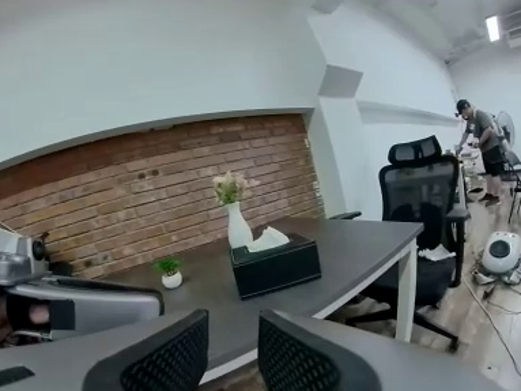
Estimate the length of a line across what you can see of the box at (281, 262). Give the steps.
Actual span ≈ 20.3 cm
Edges: (234, 275), (318, 252)
Apparent span = √((318 - 234)² + (275 - 252)²) = 87 px
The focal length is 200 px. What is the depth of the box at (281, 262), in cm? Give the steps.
Distance = focal length · actual span / apparent span = 200 · 20.3 / 87 = 46.7 cm
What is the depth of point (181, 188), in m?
1.06
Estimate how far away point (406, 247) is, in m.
0.53
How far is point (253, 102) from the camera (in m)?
1.08
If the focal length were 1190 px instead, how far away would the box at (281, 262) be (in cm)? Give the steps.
Distance = focal length · actual span / apparent span = 1190 · 20.3 / 87 = 277.7 cm
